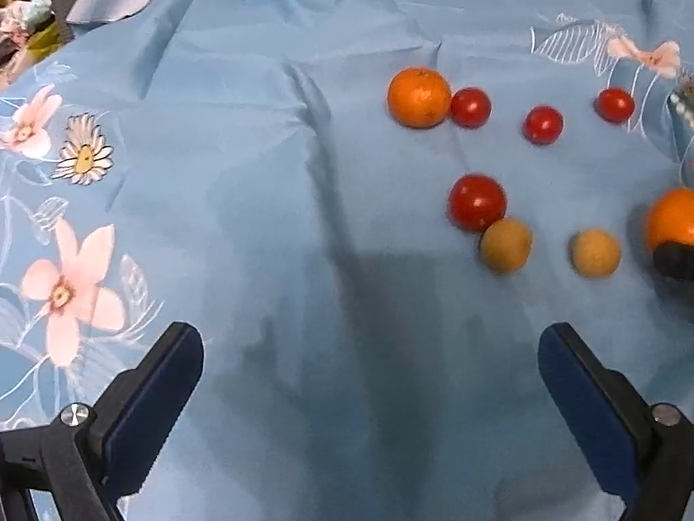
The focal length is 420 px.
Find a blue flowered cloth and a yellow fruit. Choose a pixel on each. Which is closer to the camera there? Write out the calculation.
Blue flowered cloth: pixel (372, 465), depth ≈ 13.7 cm
Yellow fruit: pixel (507, 239), depth ≈ 18.9 cm
Depths: 13.7 < 18.9
Answer: blue flowered cloth
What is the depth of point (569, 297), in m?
0.19
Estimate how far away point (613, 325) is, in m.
0.18
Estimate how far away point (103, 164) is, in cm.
24.1
